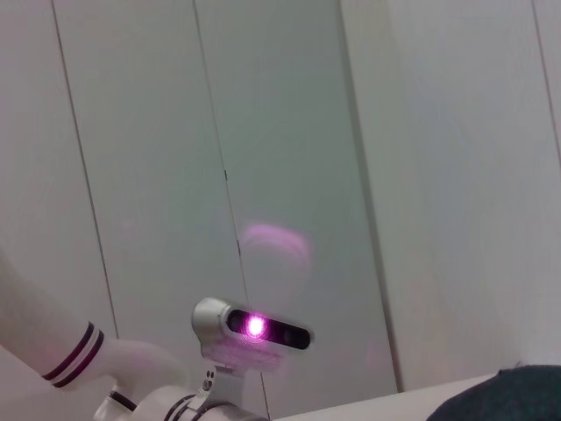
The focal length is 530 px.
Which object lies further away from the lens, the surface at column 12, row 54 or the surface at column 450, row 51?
surface at column 12, row 54
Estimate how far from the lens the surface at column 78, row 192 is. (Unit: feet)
5.0
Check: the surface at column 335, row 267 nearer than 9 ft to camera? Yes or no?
yes
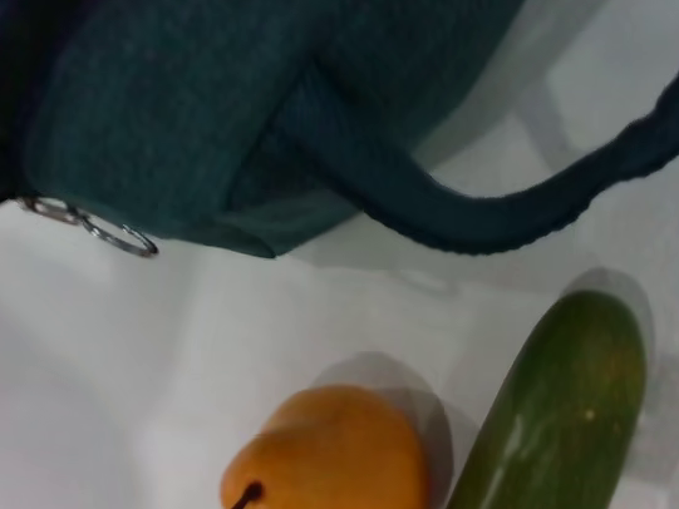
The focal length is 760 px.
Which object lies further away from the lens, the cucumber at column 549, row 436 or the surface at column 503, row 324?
surface at column 503, row 324
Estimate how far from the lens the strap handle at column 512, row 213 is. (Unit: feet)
0.6
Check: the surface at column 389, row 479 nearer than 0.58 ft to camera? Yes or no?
no
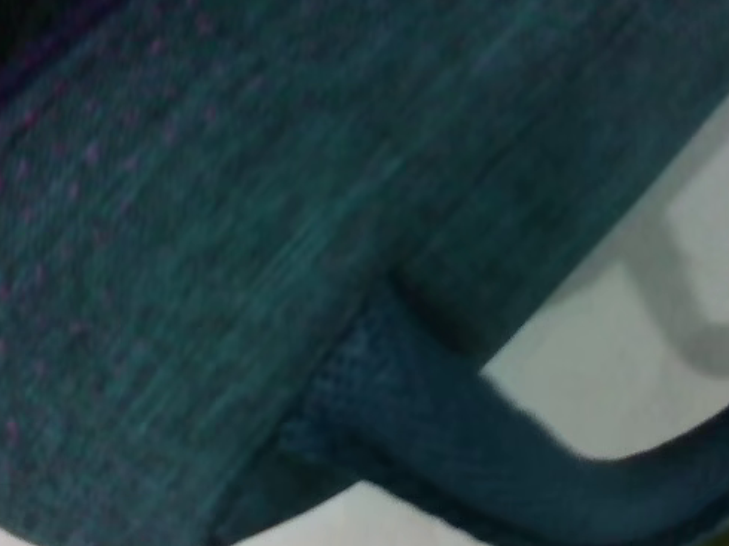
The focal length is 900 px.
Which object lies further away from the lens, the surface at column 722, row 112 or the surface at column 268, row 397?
surface at column 722, row 112
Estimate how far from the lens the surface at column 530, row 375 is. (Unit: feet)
0.8
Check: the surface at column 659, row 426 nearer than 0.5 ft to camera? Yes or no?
no
